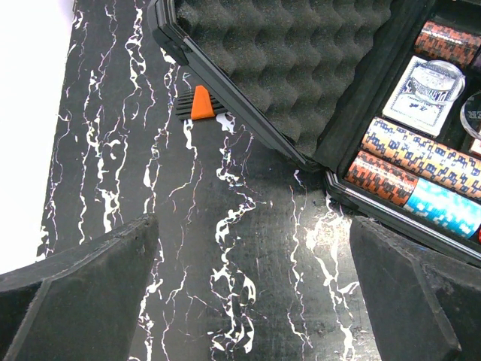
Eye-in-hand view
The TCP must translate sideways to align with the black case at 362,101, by 4.6 inches to the right.
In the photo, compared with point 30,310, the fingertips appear higher.
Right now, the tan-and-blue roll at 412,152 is 10.3 inches from the gripper tips.
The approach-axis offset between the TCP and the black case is 8.3 inches.
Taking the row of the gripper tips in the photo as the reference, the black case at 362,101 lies above it.
